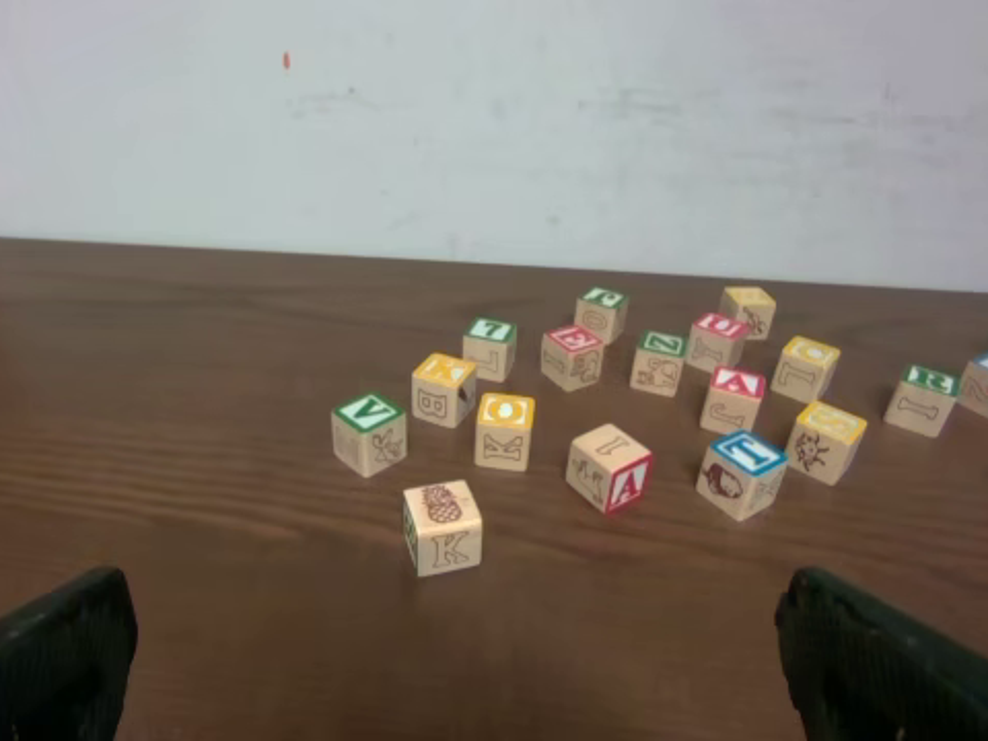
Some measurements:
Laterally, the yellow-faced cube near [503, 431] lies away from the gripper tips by 2.8cm to the right.
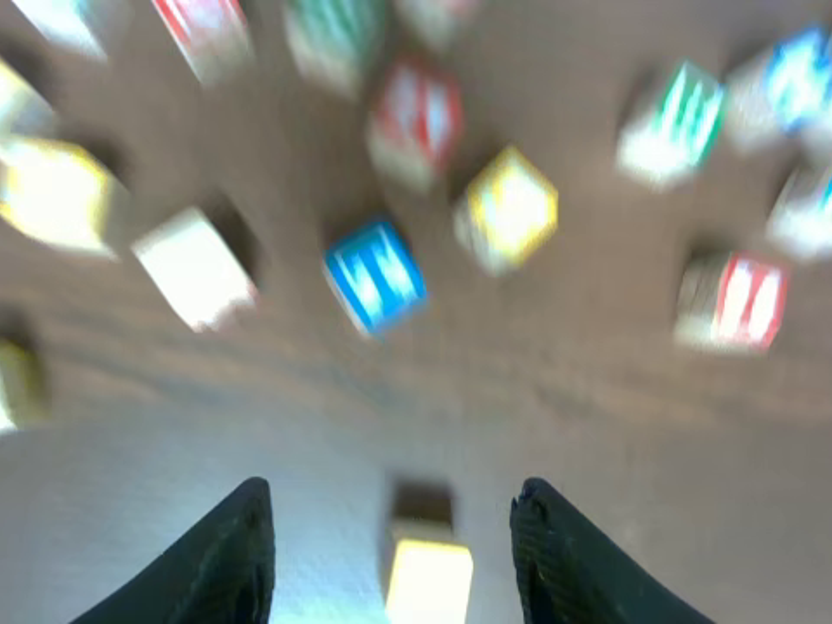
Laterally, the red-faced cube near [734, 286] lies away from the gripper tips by 15.2cm to the right.
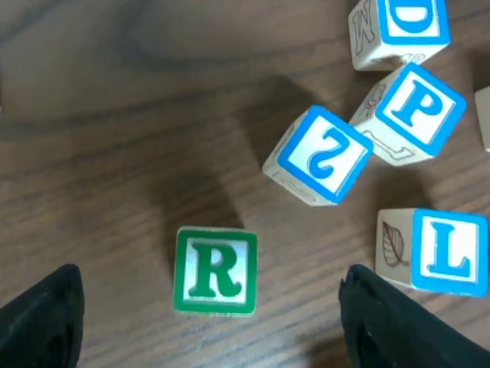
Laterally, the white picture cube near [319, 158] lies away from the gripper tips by 4.3cm to the right.
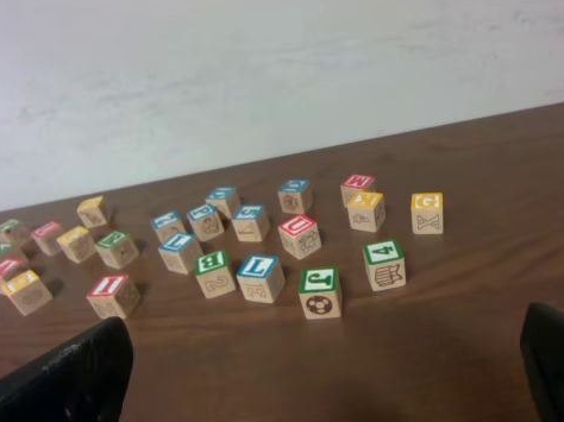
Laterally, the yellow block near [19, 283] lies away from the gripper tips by 30.9cm to the left.
